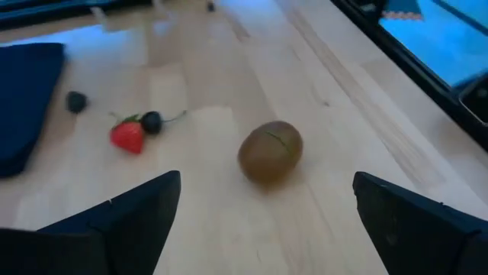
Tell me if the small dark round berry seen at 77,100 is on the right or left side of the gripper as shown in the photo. left
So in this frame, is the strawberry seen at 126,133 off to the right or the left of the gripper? left
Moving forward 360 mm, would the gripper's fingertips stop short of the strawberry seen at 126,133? Nope
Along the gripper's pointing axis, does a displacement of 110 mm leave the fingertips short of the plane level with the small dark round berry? Yep
